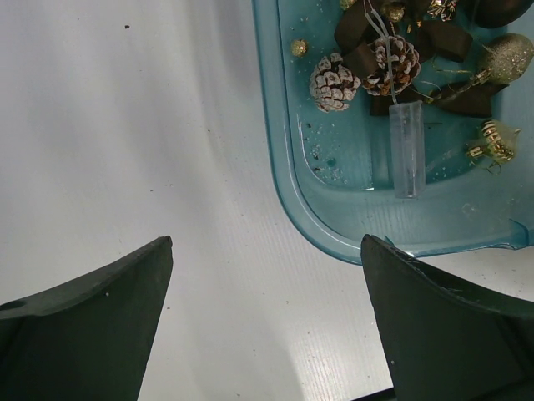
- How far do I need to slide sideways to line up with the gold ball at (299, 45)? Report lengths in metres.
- My estimate is 0.025 m to the right.
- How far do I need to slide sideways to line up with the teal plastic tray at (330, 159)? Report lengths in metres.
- My estimate is 0.056 m to the right.
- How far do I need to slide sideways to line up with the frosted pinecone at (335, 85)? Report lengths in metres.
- My estimate is 0.050 m to the right.
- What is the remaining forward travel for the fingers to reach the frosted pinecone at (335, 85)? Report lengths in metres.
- About 0.136 m along the axis.
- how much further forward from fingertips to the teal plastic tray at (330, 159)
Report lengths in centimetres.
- Roughly 13.0 cm ahead of the tips.
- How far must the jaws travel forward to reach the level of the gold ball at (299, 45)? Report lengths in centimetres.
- Estimated 17.1 cm.
